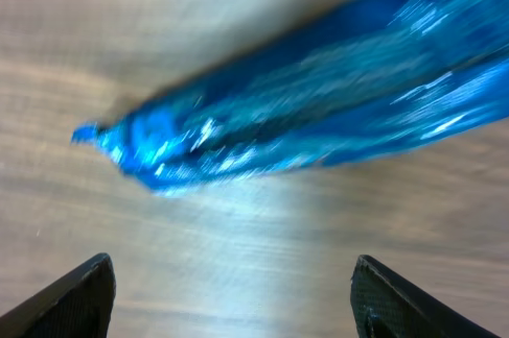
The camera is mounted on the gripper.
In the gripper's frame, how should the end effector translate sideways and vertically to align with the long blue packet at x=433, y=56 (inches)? 3.2 in right / 1.9 in up.
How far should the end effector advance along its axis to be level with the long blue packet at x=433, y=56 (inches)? 2.6 in.
